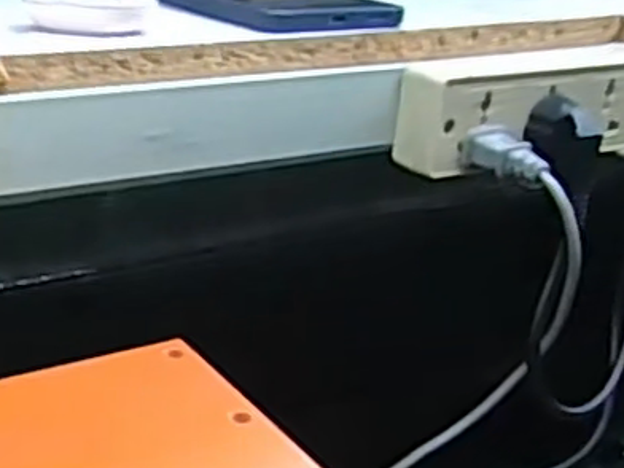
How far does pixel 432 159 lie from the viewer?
0.476 metres

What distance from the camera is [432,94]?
0.465 metres

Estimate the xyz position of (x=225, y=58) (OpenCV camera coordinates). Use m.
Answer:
(-0.039, -0.078, 0.430)

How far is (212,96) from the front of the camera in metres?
0.431

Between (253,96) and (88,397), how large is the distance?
0.179 metres

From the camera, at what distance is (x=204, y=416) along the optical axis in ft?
1.048

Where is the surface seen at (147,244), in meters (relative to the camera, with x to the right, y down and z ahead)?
(-0.267, 0.017, 1.527)

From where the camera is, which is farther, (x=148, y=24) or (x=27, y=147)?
(x=148, y=24)

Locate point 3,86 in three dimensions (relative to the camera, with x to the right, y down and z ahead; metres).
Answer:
(-0.121, -0.058, 0.368)

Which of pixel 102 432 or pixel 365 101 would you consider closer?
pixel 102 432

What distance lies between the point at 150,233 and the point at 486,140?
1.102 meters

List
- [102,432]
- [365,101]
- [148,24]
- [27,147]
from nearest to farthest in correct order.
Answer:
[102,432], [27,147], [148,24], [365,101]

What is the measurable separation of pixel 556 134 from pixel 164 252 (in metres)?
1.127

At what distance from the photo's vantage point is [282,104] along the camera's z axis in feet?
1.493

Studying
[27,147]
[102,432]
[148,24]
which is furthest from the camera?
[148,24]

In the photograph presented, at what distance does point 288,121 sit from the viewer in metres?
0.459

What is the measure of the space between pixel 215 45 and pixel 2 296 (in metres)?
0.967

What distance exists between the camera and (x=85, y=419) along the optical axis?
0.308 m

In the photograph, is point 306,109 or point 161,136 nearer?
point 161,136

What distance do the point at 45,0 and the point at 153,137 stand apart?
0.085 m

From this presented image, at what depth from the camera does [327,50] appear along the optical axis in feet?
1.511

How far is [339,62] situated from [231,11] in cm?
5.8

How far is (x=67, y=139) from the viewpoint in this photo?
396mm
